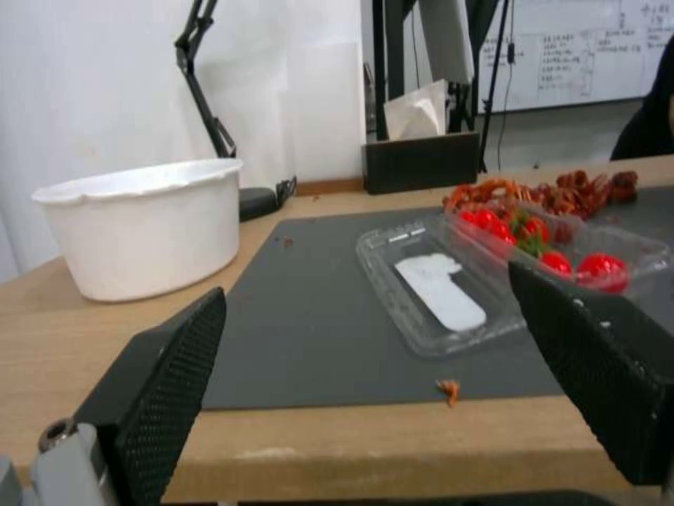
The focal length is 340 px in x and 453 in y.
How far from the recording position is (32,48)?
74.5 centimetres

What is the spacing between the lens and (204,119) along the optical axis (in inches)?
26.49

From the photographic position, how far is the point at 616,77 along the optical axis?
244.2 cm

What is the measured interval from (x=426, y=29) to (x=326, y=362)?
5.162 feet

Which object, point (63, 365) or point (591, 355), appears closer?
point (591, 355)

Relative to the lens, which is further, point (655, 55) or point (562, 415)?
point (655, 55)

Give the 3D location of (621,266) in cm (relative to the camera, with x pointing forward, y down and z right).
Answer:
(25.4, 0.5, 21.4)

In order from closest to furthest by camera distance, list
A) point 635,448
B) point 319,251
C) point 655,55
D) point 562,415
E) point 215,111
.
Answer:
point 635,448
point 562,415
point 319,251
point 215,111
point 655,55

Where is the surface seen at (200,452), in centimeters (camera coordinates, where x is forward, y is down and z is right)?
(18.7, 8.1, -7.4)

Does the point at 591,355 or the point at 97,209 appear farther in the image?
the point at 97,209

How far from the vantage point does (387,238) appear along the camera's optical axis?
0.408 m

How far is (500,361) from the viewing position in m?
0.222

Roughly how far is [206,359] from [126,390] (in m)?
0.030

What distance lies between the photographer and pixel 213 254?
1.267 feet

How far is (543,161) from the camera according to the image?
2787mm

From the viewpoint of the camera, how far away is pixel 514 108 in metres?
2.512

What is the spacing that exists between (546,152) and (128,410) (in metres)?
3.291

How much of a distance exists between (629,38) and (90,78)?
10.422 feet

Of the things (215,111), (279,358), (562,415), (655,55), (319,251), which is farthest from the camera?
(655,55)

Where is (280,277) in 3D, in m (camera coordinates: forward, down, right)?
(0.370, 0.018, -0.060)

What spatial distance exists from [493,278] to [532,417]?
134mm

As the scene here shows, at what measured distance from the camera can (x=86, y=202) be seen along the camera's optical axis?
31.7cm

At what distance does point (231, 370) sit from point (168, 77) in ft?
2.239
